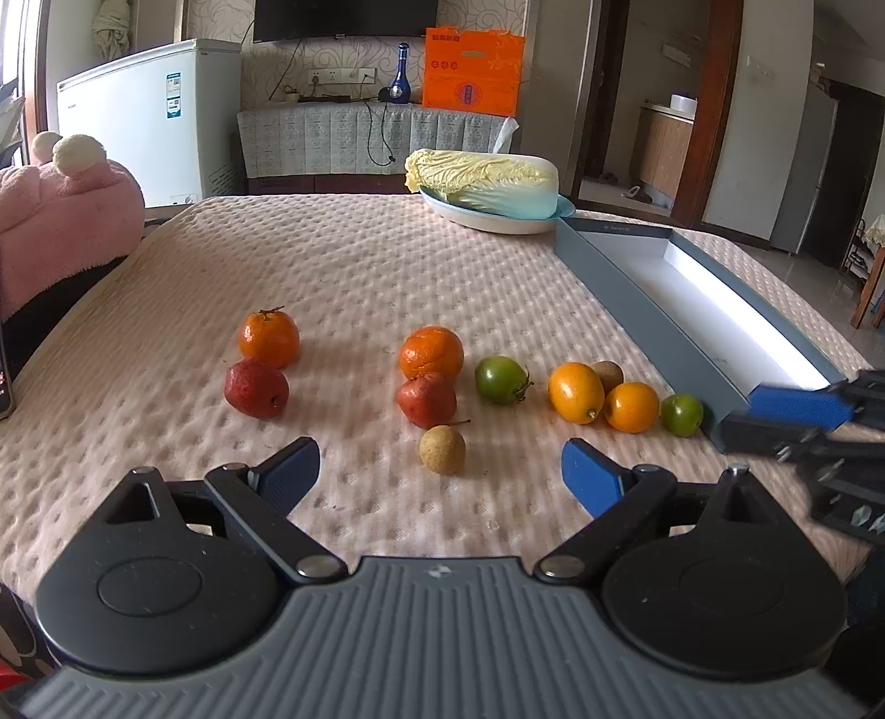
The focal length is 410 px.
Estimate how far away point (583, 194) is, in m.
2.61
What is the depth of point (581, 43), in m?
1.68
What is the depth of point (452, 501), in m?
0.19
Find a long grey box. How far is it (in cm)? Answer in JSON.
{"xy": [636, 299], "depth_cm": 31.7}
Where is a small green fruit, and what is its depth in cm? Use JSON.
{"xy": [682, 415], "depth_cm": 22.3}
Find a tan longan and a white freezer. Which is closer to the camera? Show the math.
Tan longan: at (443, 449), depth ~ 19.5 cm
White freezer: at (150, 116), depth ~ 119.9 cm
Compare the depths: 19.5 < 119.9
Closer to the camera: tan longan
